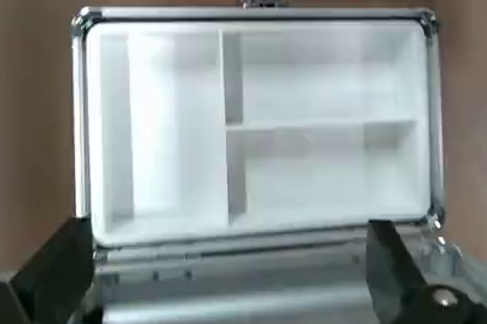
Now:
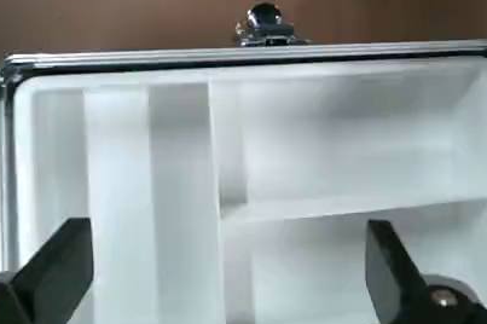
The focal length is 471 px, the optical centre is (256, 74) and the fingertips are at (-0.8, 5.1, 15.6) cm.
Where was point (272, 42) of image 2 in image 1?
[264, 6]
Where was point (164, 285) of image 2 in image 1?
[185, 177]
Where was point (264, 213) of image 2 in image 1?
[256, 127]
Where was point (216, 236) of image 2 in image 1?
[224, 143]
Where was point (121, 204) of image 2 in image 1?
[154, 117]
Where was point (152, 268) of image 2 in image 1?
[177, 168]
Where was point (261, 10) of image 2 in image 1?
out of view
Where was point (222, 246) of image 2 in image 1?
[227, 150]
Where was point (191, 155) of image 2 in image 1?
[205, 86]
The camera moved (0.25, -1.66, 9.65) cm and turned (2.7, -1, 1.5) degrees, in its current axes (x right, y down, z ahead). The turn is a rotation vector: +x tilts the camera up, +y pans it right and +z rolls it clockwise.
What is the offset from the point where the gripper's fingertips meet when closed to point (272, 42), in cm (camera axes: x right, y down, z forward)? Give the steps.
Same point in image 1: (264, 6)
Lens distortion: small, but the point shifts too little to triangulate reliably
Estimated depth ≈ 22.2 cm
Right of the camera = (x − centre x) × depth / focal length = (272 − 256) × 22.2 / 471 = 0.8 cm
Down from the camera = (y − centre y) × depth / focal length = (42 − 74) × 22.2 / 471 = -1.5 cm
From the fingertips = (right, down, depth) − fingertips = (0.8, -1.5, 22.2) − (-0.8, 5.1, 15.6) = (1.6, -6.6, 6.6) cm
Would the fingertips close on that exact spot? no
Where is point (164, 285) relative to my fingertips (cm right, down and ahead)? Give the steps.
Same point in image 1: (185, 177)
Lens distortion: small
With the camera's turn undone = (185, 177) rotated by (-2.7, 1, -1.5) degrees = (196, 202)
Parallax in y = 202 − 285 = -83 px
Pixels from centre = 202 − 74 = 128 px
Depth = (focal length × move down − pixels from centre × move ahead) / parallax = (471 × (-1.66) − 128 × 9.65) / (-83) = (-781.86 − 1235.2) / (-83) = -2017.06 / (-83) = 24.3 cm
Right of the camera = (x − centre x) × depth / focal length = (164 − 256) × 24.3 / 471 = -4.7 cm
Down from the camera = (y − centre y) × depth / focal length = (285 − 74) × 24.3 / 471 = 10.9 cm
From the fingertips = (right, down, depth) − fingertips = (-4.7, 10.9, 24.3) − (-0.8, 5.1, 15.6) = (-3.9, 5.8, 8.7) cm
Would the fingertips close on that exact spot? no
